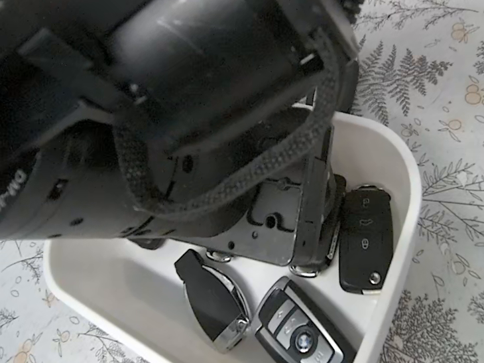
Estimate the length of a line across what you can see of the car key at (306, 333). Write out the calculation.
Real size ≈ 3.9 cm
Edges: (276, 362), (326, 315)
Size in pixels = √((326 − 276)² + (362 − 315)²) = 69 px
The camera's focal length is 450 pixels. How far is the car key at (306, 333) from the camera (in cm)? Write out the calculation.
Depth = focal length × real size ÷ size in pixels = 450 × 3.9 ÷ 69 = 25.4 cm
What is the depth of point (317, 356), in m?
0.257
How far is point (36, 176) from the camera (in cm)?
10.9
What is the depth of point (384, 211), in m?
0.288
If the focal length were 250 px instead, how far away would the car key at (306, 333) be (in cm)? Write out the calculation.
Depth = focal length × real size ÷ size in pixels = 250 × 3.9 ÷ 69 = 14.1 cm
